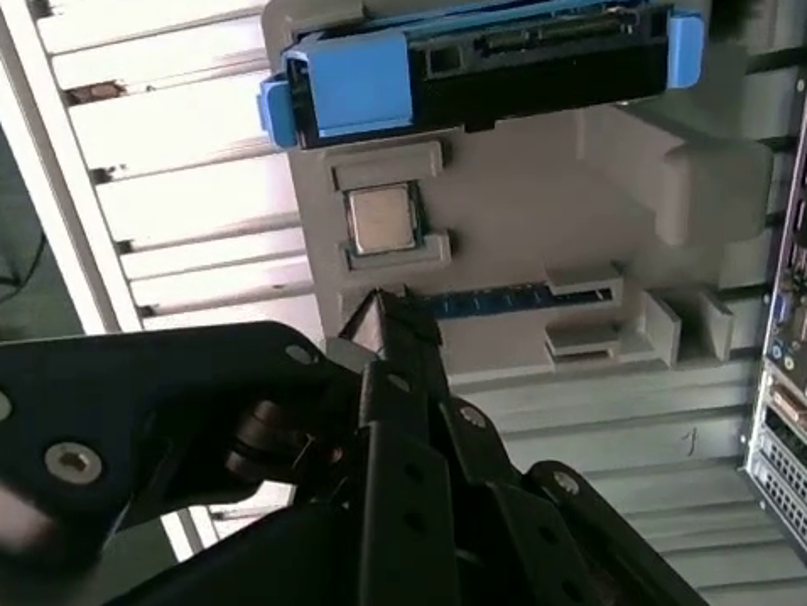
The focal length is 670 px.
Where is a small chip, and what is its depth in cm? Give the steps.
Position in the image: (382, 220)
Endpoints: (350, 224), (415, 215)
Span in pixels = √((415 − 350)² + (224 − 215)²) = 66 px
True span ≈ 3.3 cm
Depth = focal length × true span ÷ span in pixels = 670 × 3.3 ÷ 66 = 33.5 cm
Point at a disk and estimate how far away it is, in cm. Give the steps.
Position in the image: (480, 59)
Endpoints: (257, 96), (703, 31)
Span in pixels = √((703 − 257)² + (96 − 31)²) = 451 px
True span ≈ 11.3 cm
Depth = focal length × true span ÷ span in pixels = 670 × 11.3 ÷ 451 = 16.8 cm
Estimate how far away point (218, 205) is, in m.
0.360
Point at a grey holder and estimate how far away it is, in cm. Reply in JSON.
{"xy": [551, 196], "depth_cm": 34.1}
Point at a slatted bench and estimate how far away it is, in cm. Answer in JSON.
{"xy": [176, 161], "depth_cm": 34.9}
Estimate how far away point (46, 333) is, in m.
1.367
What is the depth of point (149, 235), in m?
0.371
